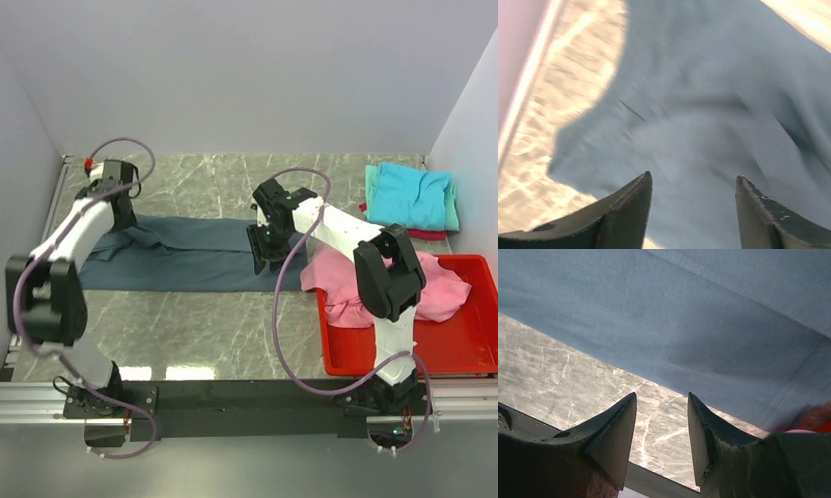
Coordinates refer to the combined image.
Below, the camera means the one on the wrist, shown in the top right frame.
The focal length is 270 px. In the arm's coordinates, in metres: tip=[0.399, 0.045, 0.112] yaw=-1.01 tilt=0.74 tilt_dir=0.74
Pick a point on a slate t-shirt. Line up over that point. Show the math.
Slate t-shirt: pixel (758, 107)
Spot straight below the gripper: (715, 152)
Offset right in the image ~ 0.038 m
Offset up in the image ~ 0.041 m
Image right, in the arm's axes = (cos(yaw), sin(yaw)) = (cos(-1.01), sin(-1.01)) = (0.532, -0.847)
Image up, in the arm's axes = (-sin(yaw), cos(yaw)) = (0.847, 0.532)
Move = offset right * image right + offset up * image up = 0.038 * (0.532, -0.847) + 0.041 * (0.847, 0.532) = (0.055, -0.010) m
Goal = tip + move = (0.399, 0.045) + (0.055, -0.010) = (0.454, 0.035) m
Length of the move = sqrt(0.055**2 + (-0.010)**2) = 0.056 m
Lined up before moving (within 0.02 m)? 0.056 >= 0.02, so no
